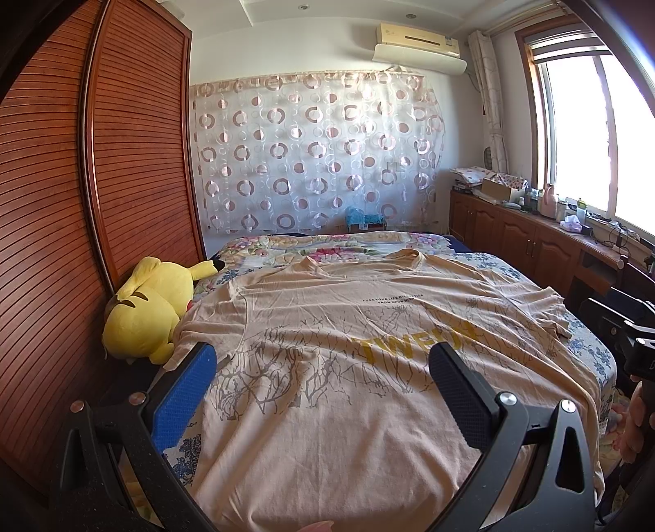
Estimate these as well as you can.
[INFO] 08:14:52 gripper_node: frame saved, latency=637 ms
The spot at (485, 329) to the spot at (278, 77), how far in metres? Around 2.25 m
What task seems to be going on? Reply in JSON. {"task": "folding or spreading out a shirt on a bed"}
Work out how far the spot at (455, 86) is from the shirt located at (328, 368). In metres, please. Around 2.65 m
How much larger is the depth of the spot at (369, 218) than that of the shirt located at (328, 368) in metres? Around 1.82 m
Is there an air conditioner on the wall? Yes, one is mounted high on the wall.
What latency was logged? The logged latency was 637 ms.
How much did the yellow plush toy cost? Can't tell from the photo.
